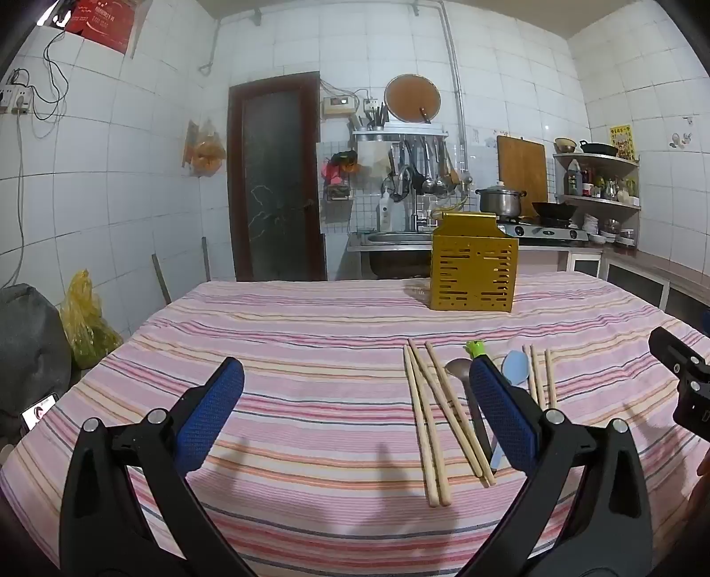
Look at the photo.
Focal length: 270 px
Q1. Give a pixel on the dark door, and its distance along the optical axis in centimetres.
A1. (275, 178), 166 cm

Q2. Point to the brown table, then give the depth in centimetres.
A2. no brown table in this image

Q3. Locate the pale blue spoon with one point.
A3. (516, 367)

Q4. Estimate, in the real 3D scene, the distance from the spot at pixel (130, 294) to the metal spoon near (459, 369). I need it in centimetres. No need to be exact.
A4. 143

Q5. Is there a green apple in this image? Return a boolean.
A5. false

